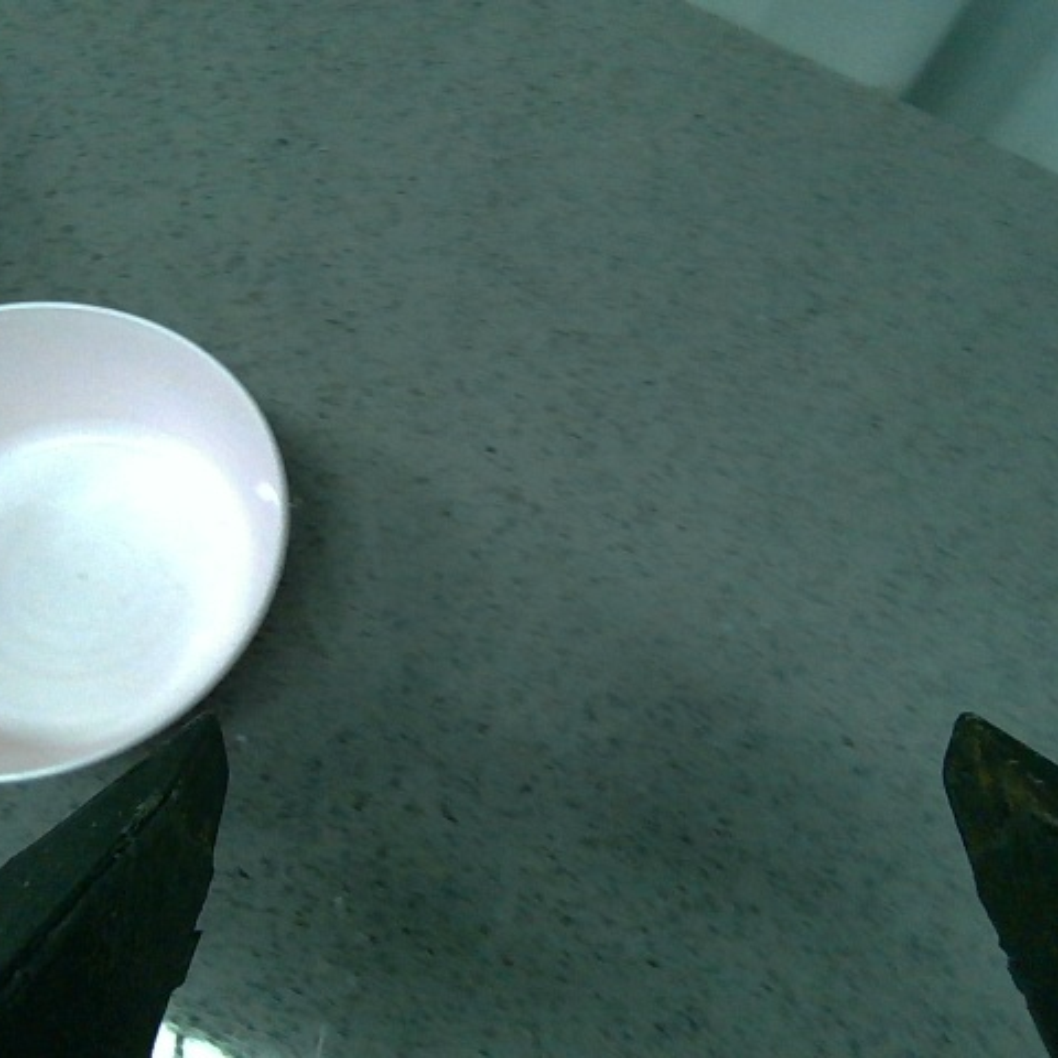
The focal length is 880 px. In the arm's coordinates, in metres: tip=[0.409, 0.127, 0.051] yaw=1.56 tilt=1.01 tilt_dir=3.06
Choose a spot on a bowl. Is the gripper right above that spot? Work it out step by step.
Bowl: pixel (38, 516)
Spot straight below the gripper: (451, 883)
Offset right in the image ≈ -0.126 m
Offset up in the image ≈ 0.095 m
Image right, in the arm's axes = (cos(yaw), sin(yaw)) = (cos(1.56), sin(1.56)) = (0.011, 1.000)
Image up, in the arm's axes = (-sin(yaw), cos(yaw)) = (-1.000, 0.011)
Move = offset right * image right + offset up * image up = -0.126 * (0.011, 1.000) + 0.095 * (-1.000, 0.011) = (-0.096, -0.125) m
Goal = tip + move = (0.409, 0.127) + (-0.096, -0.125) = (0.313, 0.002) m
Length of the move = sqrt((-0.096)^2 + (-0.125)^2) = 0.158 m
Lined up (within 0.02 m)? 0.158 >= 0.02, so no
